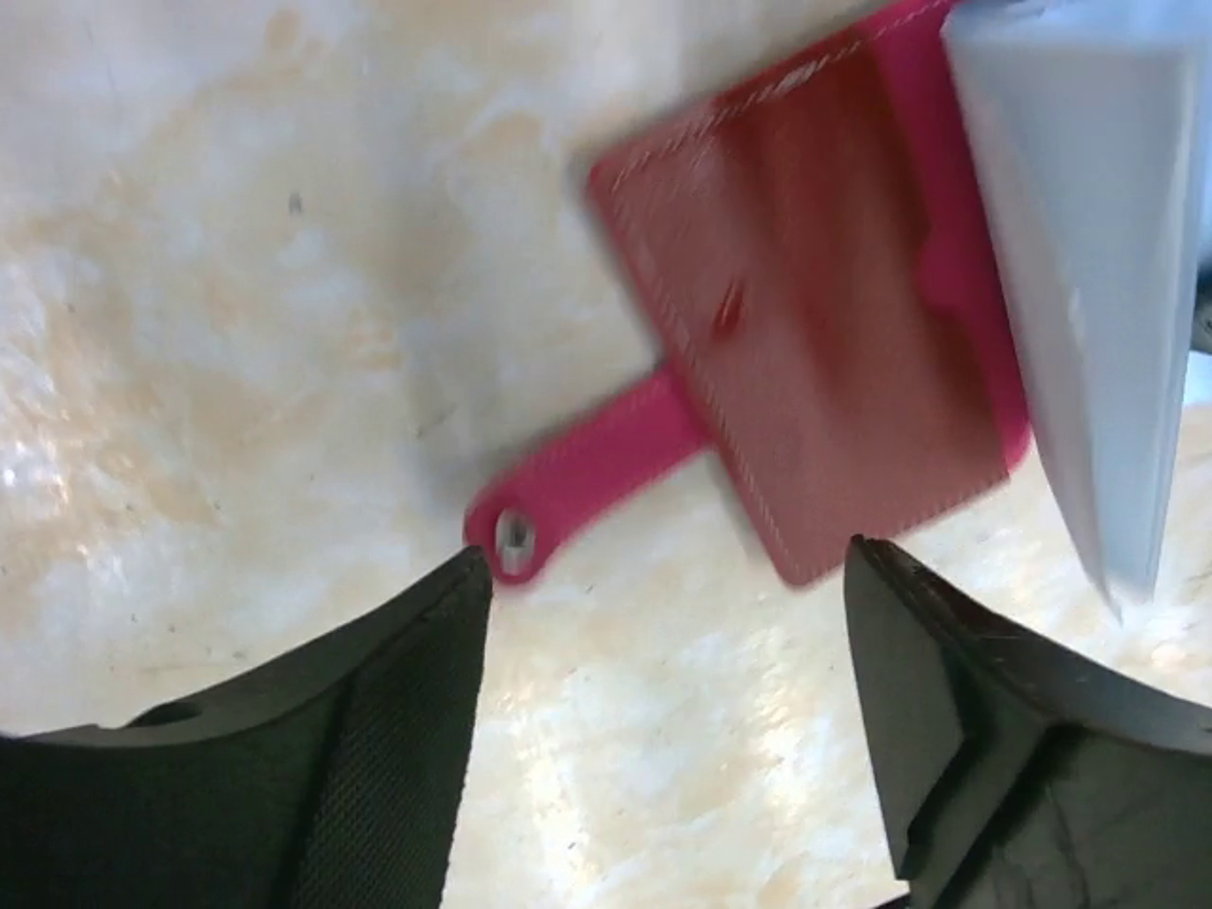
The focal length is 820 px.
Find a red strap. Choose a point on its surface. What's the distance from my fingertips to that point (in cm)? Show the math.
Where the fingertips would meet: pixel (680, 561), depth ≈ 14.9 cm
Red strap: pixel (641, 434), depth ≈ 17.1 cm
Ahead = object depth - fingertip depth = 17.1 - 14.9 = 2.2 cm
Right of the fingertips ≈ -0.8 cm
Down from the fingertips ≈ -2.3 cm
Straight-line distance = sqrt(ahead^2 + right^2 + down^2) = sqrt(2.2^2 + (-0.8)^2 + (-2.3)^2) = 3.3 cm
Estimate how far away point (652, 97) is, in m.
0.147
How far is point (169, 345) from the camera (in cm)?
13.7
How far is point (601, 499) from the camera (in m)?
0.174
